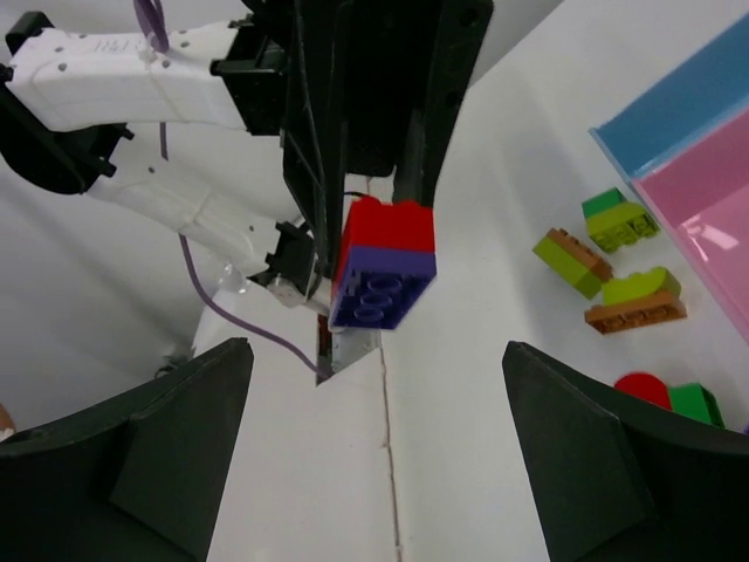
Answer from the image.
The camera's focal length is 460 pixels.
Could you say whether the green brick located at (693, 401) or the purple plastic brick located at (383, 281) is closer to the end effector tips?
Looks like the purple plastic brick.
